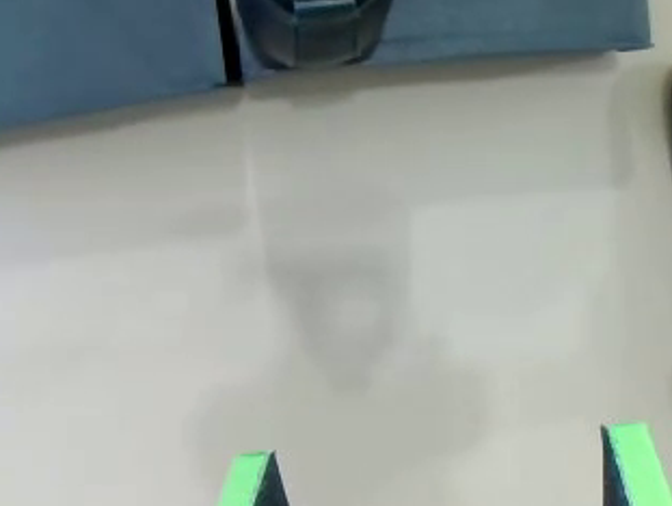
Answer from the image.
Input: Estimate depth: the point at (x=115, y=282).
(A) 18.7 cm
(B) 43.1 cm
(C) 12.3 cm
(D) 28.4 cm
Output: B
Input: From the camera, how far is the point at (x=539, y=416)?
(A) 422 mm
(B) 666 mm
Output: A
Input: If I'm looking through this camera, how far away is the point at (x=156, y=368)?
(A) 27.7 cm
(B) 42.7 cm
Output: B
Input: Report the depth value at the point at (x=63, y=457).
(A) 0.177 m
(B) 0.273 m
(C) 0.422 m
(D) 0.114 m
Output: C
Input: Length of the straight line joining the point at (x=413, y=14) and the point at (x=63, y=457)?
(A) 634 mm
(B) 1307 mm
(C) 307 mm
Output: C
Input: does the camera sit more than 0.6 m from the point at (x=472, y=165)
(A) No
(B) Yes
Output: A
